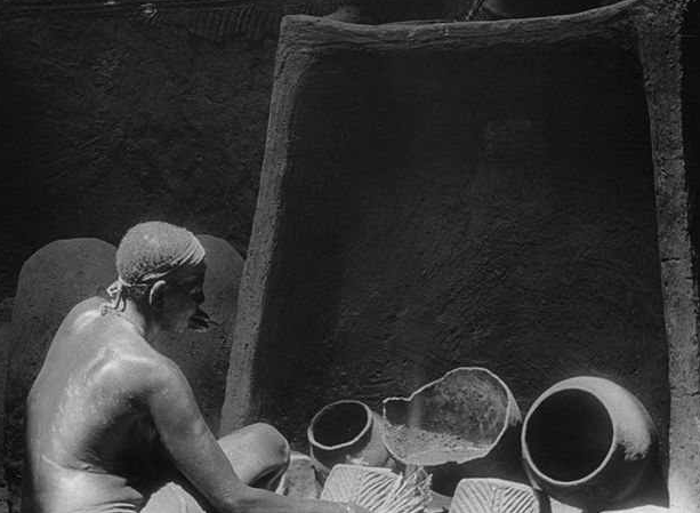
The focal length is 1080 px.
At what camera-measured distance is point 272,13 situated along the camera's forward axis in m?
3.98

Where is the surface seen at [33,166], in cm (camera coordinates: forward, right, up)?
(408, -120, 34)

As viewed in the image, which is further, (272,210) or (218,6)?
(218,6)

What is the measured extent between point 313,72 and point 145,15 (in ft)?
3.50

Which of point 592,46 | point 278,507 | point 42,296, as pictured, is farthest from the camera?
point 42,296

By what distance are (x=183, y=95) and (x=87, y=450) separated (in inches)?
78.7

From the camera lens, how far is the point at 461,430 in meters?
3.35

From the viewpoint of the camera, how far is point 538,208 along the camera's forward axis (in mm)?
3431

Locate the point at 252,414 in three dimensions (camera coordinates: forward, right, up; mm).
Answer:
(3285, -295, -478)

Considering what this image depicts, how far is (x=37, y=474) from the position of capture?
2456mm

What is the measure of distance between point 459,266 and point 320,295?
47 centimetres

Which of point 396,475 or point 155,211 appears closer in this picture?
point 396,475

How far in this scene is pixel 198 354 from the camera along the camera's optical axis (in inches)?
141

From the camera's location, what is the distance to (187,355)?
11.8 feet

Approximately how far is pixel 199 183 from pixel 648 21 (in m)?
1.90

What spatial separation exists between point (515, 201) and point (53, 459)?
170 centimetres

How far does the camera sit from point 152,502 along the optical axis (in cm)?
247

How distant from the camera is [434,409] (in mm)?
3408

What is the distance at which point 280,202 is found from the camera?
3.34 metres

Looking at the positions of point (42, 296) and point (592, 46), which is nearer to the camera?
point (592, 46)

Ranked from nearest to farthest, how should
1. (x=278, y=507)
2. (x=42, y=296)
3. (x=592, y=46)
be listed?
1. (x=278, y=507)
2. (x=592, y=46)
3. (x=42, y=296)

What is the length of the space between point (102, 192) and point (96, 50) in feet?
1.83

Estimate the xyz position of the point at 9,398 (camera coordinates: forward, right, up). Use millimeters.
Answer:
(3635, -1143, -476)
